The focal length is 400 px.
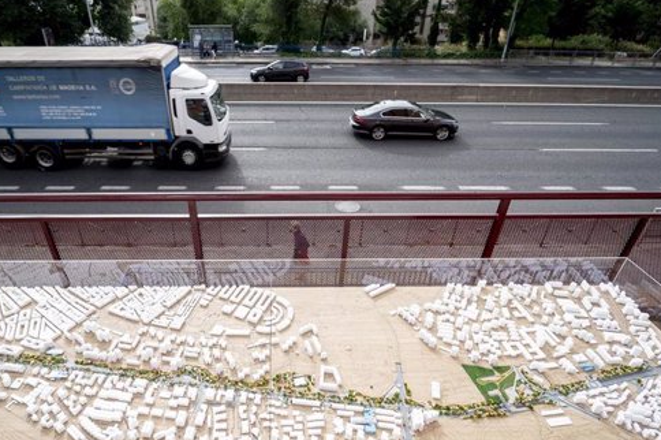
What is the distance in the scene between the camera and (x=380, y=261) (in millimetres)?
5143

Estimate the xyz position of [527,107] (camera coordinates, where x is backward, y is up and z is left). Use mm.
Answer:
(-20284, 5263, -9057)

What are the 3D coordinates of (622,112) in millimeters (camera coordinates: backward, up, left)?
(-20146, 4824, -12974)

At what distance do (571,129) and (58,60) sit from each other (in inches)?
722

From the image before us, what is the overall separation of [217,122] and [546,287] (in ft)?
30.4

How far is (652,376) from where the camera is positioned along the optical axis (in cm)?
428

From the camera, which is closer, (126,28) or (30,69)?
(30,69)

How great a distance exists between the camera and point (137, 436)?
10.1 feet

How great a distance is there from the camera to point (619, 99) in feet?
70.4

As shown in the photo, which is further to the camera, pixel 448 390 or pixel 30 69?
pixel 30 69

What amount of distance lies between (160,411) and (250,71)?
1012 inches

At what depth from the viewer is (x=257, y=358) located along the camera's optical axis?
3858 mm

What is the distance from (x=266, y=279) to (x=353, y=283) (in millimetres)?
1068

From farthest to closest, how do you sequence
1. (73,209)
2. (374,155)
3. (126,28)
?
1. (126,28)
2. (374,155)
3. (73,209)

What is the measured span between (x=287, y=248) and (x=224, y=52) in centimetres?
3497

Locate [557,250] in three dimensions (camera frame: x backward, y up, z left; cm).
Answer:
(-592, -43, -305)

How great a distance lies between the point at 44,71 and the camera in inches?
392

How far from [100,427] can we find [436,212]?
28.3ft

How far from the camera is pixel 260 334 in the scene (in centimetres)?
414

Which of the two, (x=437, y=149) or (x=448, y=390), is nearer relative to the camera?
(x=448, y=390)

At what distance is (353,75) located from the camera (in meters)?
27.3

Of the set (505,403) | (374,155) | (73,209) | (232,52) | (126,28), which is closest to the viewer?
(505,403)

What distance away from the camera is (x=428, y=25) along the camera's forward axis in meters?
60.8
